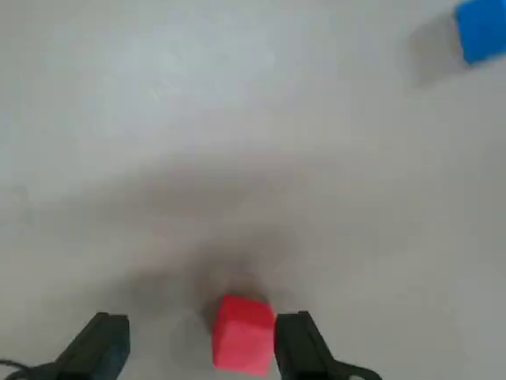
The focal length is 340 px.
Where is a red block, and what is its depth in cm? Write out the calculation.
Location: (244, 330)
Edge pixels: (237, 371), (250, 299)
Apparent size = sqrt((250 - 237)^2 + (371 - 299)^2) = 73 px
Real size: about 4.6 cm
Depth = focal length * real size / apparent size = 340 * 4.6 / 73 = 21.4 cm
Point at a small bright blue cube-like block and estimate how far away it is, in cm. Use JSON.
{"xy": [481, 17], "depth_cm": 19.7}
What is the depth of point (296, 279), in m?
0.247
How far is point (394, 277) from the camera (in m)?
0.253
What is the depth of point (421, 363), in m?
0.274
